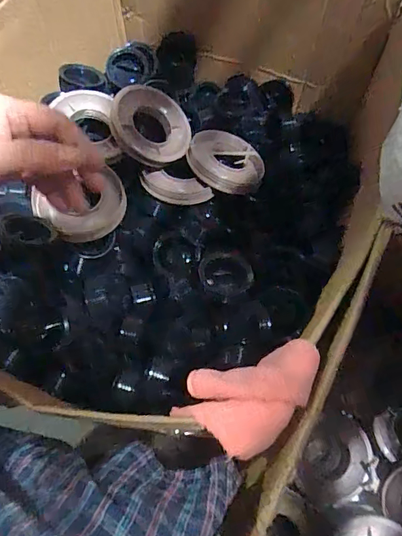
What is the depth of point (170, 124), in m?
0.63
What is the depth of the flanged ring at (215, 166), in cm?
66.5
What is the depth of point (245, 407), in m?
0.36
